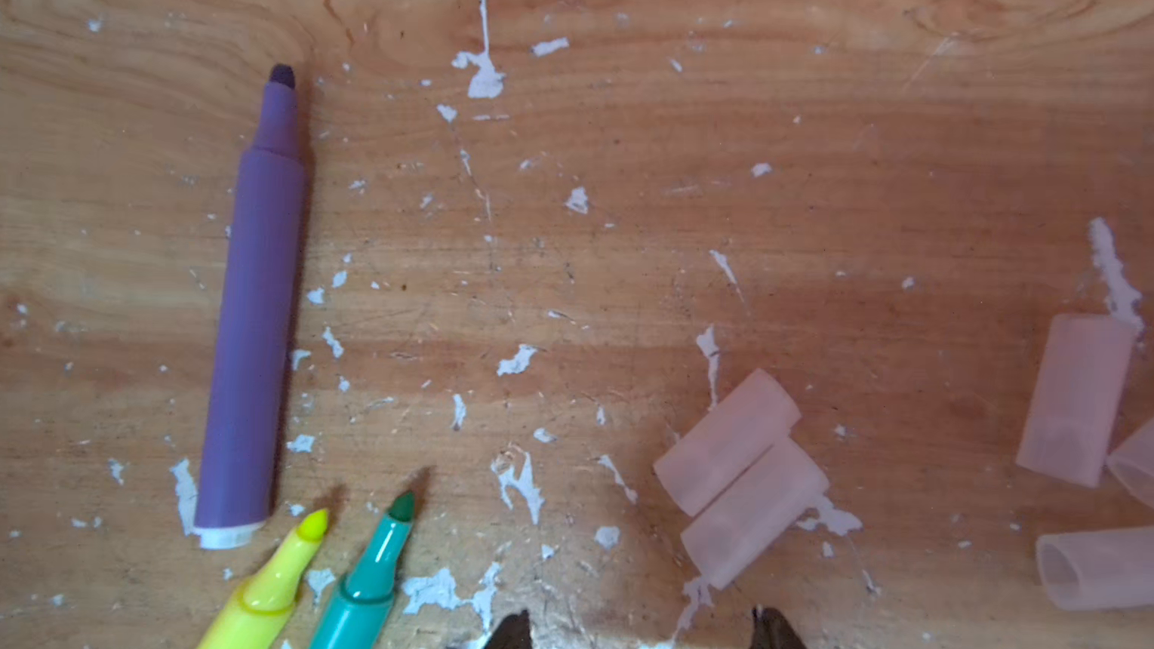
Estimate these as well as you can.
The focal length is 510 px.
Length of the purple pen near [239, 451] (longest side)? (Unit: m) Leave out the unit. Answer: 0.124
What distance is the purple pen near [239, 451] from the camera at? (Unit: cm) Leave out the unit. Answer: 13.2
